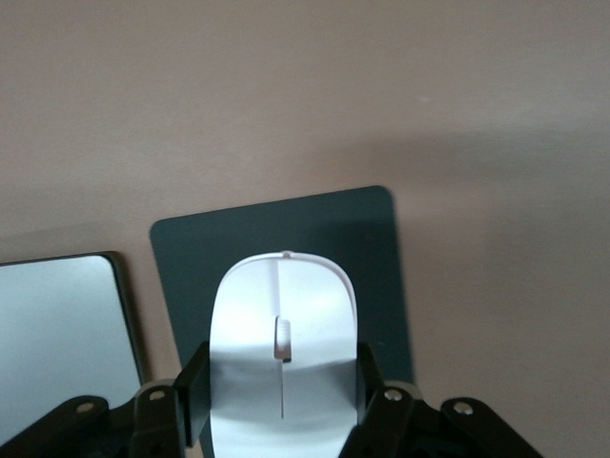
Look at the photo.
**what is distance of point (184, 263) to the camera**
0.250m.

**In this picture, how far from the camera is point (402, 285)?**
0.246m.

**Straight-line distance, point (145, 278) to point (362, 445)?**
0.211m.

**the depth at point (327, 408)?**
0.138m.

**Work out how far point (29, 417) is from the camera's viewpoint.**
0.268m.

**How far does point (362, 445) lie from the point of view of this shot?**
0.085m.

